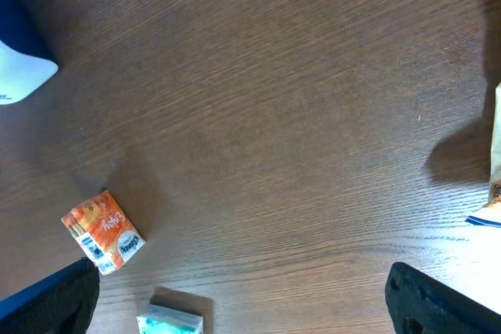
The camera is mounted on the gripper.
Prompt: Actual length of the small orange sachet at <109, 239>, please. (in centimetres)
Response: Roughly 7.4 centimetres.

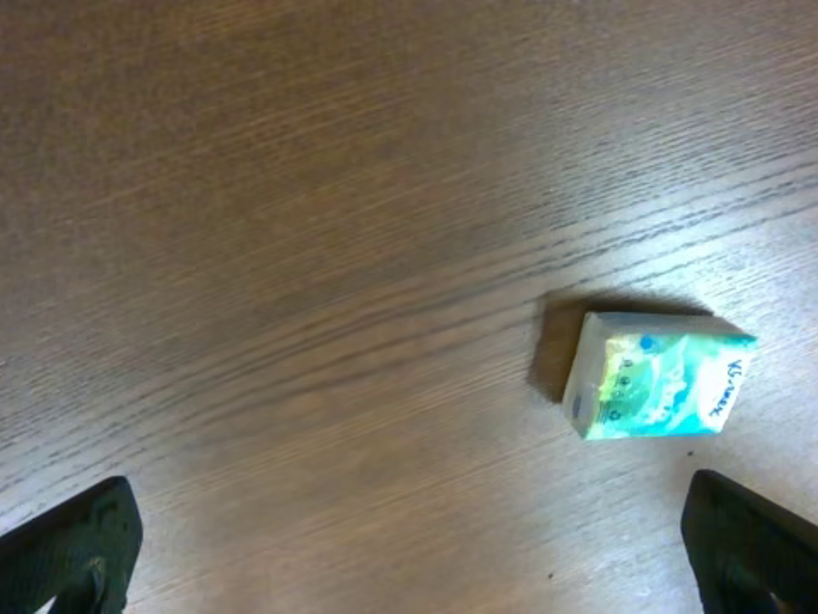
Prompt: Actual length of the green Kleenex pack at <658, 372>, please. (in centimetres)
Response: Roughly 7.6 centimetres.

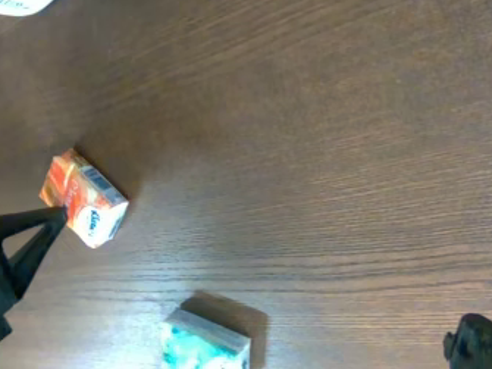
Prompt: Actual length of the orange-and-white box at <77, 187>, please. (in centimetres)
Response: Roughly 8.1 centimetres.

